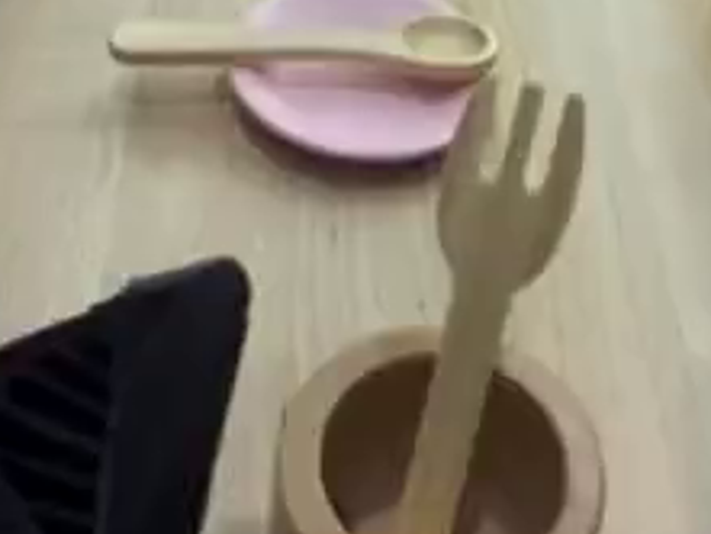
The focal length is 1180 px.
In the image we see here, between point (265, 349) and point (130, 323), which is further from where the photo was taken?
point (265, 349)

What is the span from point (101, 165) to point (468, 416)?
0.499 ft

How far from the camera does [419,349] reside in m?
0.22

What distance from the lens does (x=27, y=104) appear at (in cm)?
33.6

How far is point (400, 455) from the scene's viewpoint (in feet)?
0.77

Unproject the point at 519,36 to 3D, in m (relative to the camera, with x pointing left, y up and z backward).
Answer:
(-0.053, 0.075, -0.376)

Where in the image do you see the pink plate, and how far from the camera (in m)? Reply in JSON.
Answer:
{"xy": [349, 88], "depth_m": 0.346}

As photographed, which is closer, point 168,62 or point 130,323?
point 130,323

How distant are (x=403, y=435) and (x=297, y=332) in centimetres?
7.0

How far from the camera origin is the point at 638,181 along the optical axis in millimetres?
338

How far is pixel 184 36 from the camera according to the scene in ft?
1.09

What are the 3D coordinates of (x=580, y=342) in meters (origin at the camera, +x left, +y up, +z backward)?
(-0.058, -0.019, -0.299)

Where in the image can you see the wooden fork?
(500,249)

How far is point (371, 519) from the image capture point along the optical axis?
0.23m

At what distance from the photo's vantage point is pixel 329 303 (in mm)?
301

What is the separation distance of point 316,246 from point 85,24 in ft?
0.35

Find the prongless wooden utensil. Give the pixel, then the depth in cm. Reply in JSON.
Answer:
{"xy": [304, 40], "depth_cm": 33.7}

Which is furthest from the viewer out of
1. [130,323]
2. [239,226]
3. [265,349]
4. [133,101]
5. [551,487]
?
[133,101]

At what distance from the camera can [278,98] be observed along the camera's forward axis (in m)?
0.33

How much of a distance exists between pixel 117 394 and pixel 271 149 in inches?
7.14
